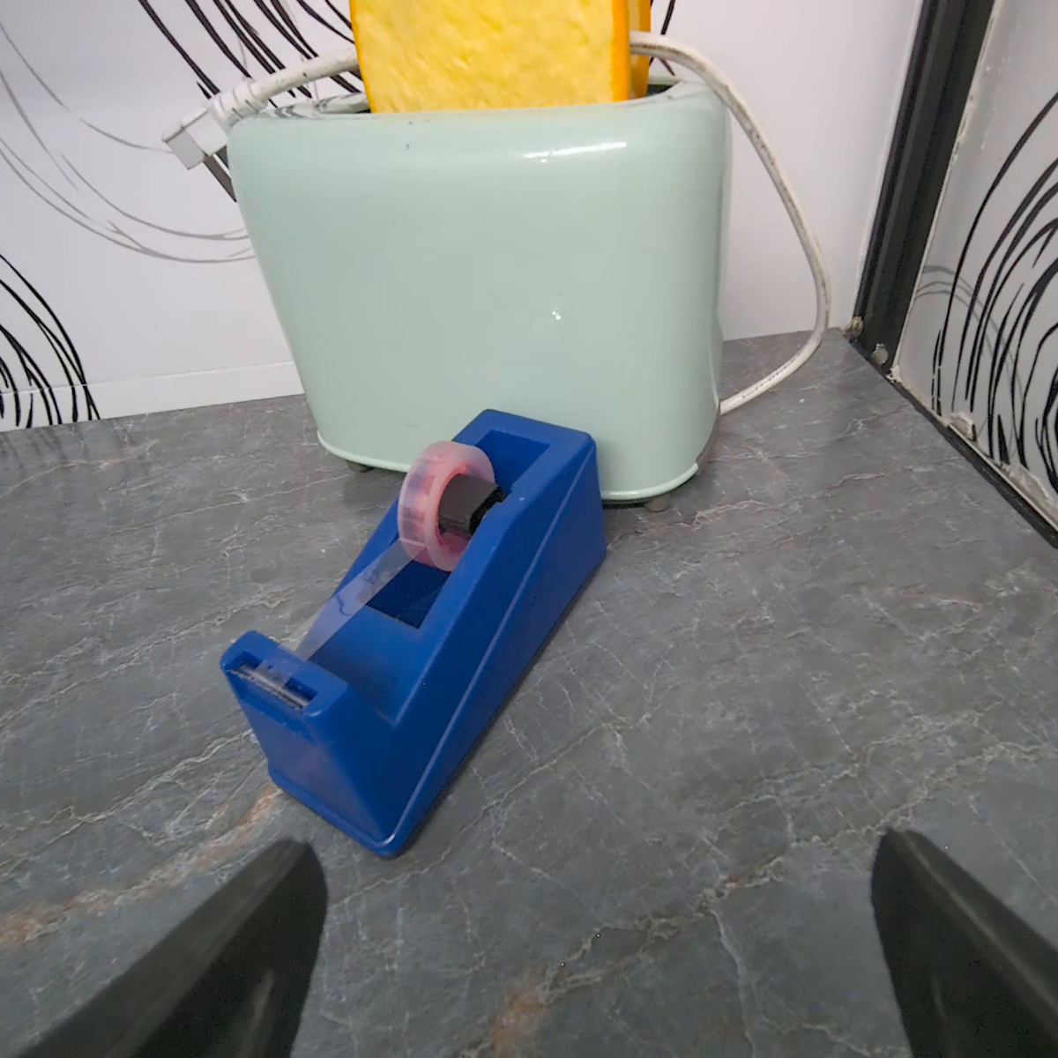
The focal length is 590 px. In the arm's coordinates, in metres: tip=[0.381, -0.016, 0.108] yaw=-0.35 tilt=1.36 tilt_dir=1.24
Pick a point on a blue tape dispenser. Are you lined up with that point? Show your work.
Blue tape dispenser: at (428, 622)
Where the gripper would land if it went straight down: (625, 1046)
Gap right in the picture ≈ -0.061 m
Gap up in the picture ≈ 0.093 m
Picture right, in the arm's axes = (cos(yaw), sin(yaw)) = (cos(-0.35), sin(-0.35)) = (0.939, -0.343)
Picture up, in the arm's axes = (-sin(yaw), cos(yaw)) = (0.343, 0.939)
Move = gap right × picture right + gap up × picture up = -0.061 × (0.939, -0.343) + 0.093 × (0.343, 0.939) = (-0.025, 0.108) m
Goal = tip + move = (0.381, -0.016) + (-0.025, 0.108) = (0.356, 0.092) m
Length of the move = √((-0.025)² + 0.108²) = 0.111 m
Lined up (within 0.02 m)? 0.111 ≥ 0.02, so no
